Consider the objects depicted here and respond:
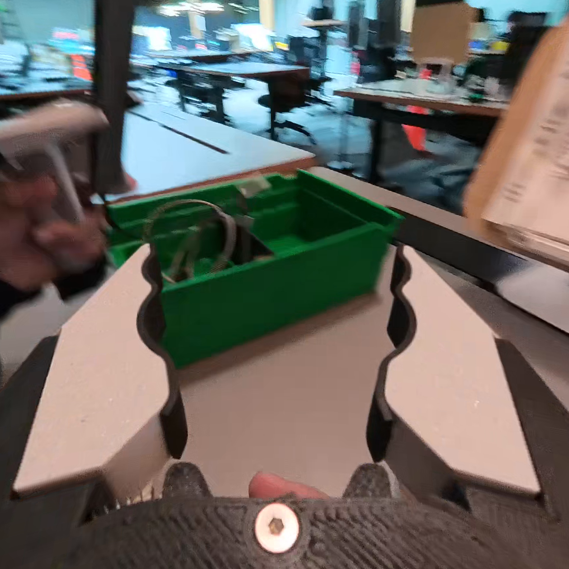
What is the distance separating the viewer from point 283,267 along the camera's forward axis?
34.4cm

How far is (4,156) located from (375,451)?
22.6 cm

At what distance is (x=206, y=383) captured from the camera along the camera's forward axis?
34.5 cm

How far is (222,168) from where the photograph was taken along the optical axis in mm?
814

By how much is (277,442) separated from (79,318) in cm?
24.1

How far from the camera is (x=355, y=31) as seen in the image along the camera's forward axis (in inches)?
105.48

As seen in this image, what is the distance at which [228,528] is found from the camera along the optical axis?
0.050 m

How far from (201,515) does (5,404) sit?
0.047 meters

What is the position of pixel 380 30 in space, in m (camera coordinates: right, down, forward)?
(0.661, -1.778, 2.498)

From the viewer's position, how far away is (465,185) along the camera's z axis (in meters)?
2.749

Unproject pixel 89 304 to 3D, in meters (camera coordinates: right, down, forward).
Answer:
(-0.052, 0.005, 0.095)

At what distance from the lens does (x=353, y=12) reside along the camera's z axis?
103.88 inches

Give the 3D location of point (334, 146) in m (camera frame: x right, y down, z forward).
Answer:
(0.535, -1.506, 3.923)

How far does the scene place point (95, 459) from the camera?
0.062 meters

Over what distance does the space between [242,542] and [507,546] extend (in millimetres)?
37

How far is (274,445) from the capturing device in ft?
0.963
